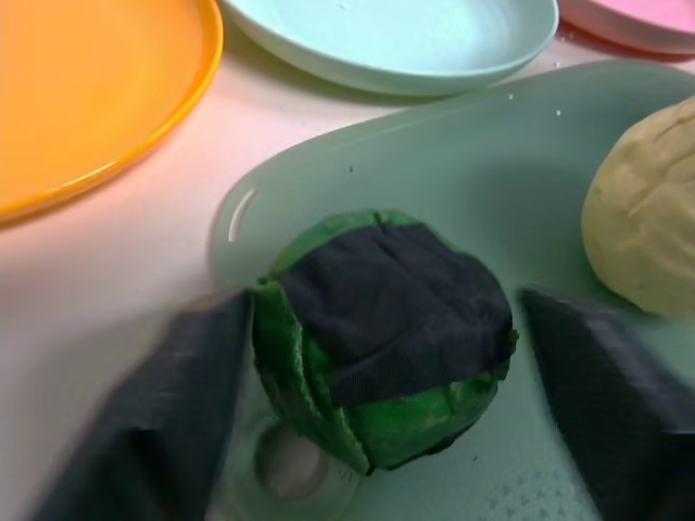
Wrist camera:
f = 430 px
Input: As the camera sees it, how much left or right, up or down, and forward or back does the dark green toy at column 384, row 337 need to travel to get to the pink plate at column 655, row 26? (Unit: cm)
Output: right 16.9 cm, up 14.9 cm, forward 16.4 cm
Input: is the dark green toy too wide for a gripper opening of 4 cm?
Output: yes
